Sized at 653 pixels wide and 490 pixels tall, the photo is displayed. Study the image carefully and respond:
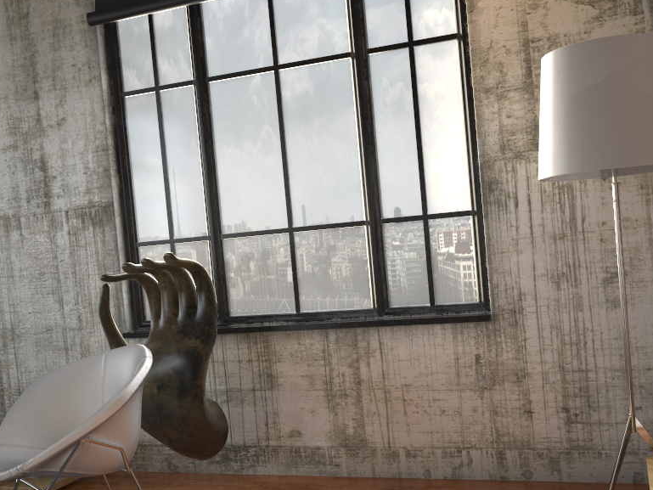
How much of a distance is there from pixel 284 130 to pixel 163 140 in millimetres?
896

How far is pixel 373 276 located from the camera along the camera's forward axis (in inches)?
183

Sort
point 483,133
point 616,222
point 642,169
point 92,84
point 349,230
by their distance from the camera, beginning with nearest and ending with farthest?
point 616,222 < point 642,169 < point 483,133 < point 349,230 < point 92,84

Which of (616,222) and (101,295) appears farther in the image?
(101,295)

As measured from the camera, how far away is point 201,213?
5092 mm

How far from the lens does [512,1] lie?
421 cm

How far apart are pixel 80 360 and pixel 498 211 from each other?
2.44 meters

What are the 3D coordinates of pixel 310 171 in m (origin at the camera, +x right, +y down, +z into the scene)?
(-0.10, -0.46, 4.80)

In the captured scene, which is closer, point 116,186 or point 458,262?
point 458,262

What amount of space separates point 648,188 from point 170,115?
10.1ft

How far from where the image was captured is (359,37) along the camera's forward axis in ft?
15.2

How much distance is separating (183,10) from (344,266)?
2.02m

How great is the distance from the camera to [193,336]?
4416mm

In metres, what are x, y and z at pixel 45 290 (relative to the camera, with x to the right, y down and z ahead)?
(-2.01, 0.33, 5.46)

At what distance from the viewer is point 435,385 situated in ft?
14.6

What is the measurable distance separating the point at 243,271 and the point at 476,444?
1.86 m

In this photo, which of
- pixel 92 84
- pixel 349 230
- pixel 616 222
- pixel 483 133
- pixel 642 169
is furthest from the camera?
pixel 92 84

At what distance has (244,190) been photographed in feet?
16.3

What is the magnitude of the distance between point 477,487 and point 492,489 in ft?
0.32

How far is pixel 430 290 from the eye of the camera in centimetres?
453

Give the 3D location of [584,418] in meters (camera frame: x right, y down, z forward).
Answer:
(1.44, 0.97, 4.13)

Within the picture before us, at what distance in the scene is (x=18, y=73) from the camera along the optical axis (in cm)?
547

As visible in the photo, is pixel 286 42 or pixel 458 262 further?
pixel 286 42
